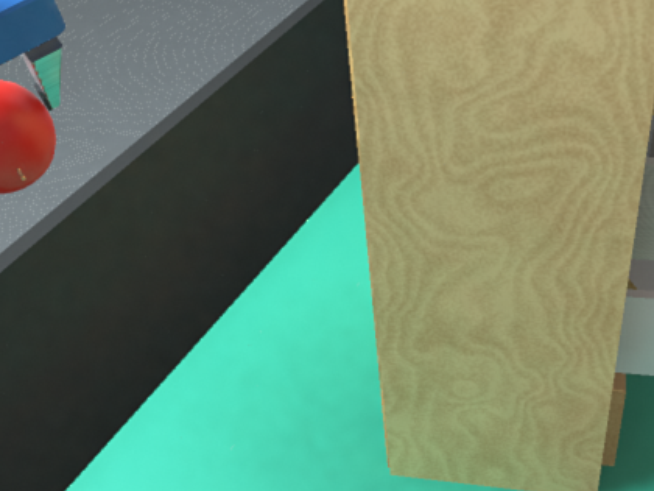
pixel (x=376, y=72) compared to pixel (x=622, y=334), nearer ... pixel (x=376, y=72)
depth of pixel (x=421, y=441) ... 71.4 centimetres
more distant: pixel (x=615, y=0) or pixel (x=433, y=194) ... pixel (x=433, y=194)
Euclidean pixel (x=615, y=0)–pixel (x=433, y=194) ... 15.3 centimetres
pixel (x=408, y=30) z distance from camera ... 51.1 centimetres
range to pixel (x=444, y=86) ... 52.6 centimetres
